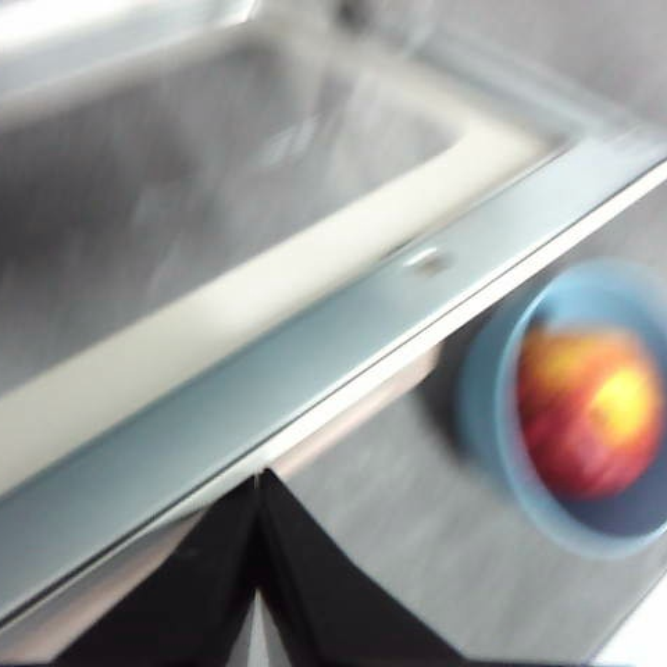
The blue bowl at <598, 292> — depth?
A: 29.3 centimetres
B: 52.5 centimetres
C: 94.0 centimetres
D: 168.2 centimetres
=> A: 29.3 centimetres
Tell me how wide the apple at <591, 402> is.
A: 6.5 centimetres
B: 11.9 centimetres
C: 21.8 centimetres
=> A: 6.5 centimetres
